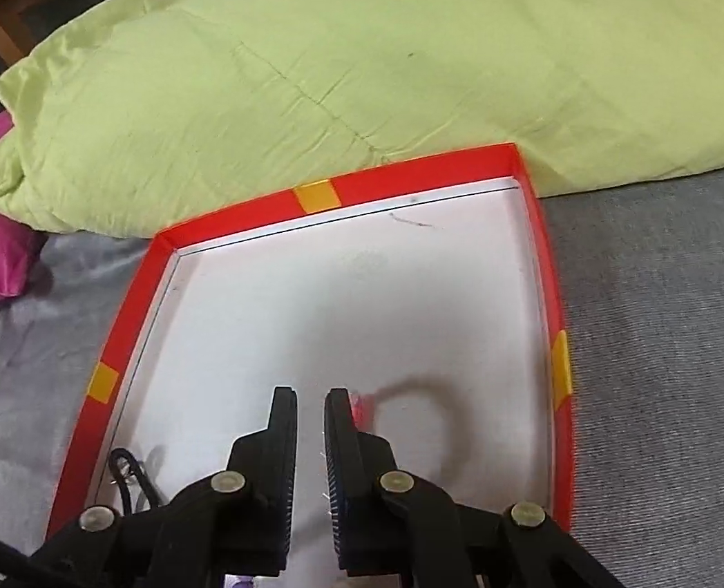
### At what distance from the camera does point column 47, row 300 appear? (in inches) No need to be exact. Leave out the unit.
17

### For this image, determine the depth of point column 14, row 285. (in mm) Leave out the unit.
372

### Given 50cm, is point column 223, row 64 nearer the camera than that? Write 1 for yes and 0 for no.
1

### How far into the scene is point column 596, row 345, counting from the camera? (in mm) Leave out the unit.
167

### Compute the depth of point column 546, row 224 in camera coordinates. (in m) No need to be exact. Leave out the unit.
0.22

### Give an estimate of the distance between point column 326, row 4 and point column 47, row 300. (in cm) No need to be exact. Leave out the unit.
47

